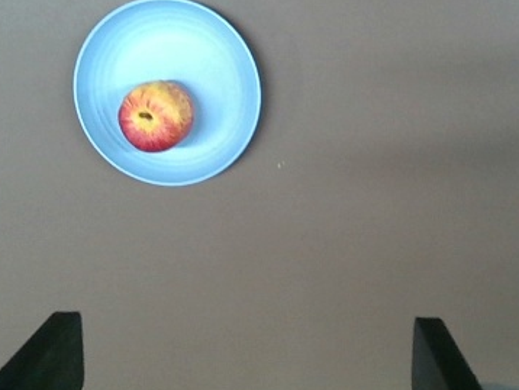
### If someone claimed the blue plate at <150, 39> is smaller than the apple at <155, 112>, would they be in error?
Yes

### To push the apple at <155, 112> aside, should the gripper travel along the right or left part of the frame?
Left

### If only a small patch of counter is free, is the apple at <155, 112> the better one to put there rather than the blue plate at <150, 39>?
Yes

